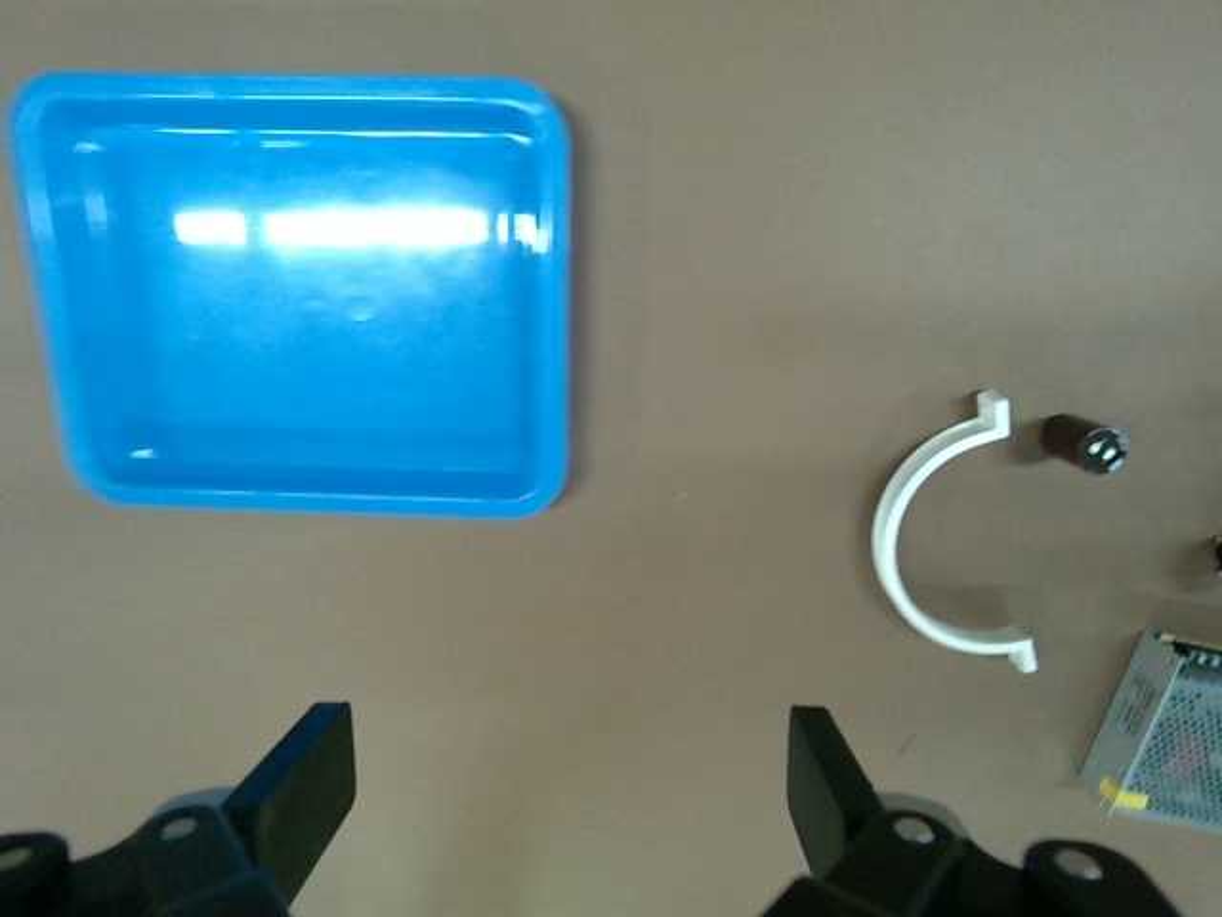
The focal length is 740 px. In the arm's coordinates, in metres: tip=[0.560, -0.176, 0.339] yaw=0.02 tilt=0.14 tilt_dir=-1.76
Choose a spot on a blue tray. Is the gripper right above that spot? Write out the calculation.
Blue tray: at (302, 276)
Going straight down, the gripper lands at: (616, 445)
Gap right in the picture ~ -0.200 m
Gap up in the picture ~ 0.114 m
Picture right, in the arm's axes = (cos(yaw), sin(yaw)) = (cos(0.02), sin(0.02)) = (1.000, 0.020)
Picture up, in the arm's axes = (-sin(yaw), cos(yaw)) = (-0.020, 1.000)
Move = gap right * picture right + gap up * picture up = -0.200 * (1.000, 0.020) + 0.114 * (-0.020, 1.000) = (-0.202, 0.110) m
New position = tip + move = (0.560, -0.176) + (-0.202, 0.110) = (0.358, -0.066) m
Distance to move = sqrt((-0.202)**2 + 0.110**2) = 0.230 m
Lined up (within 0.02 m)? 0.230 >= 0.02, so no
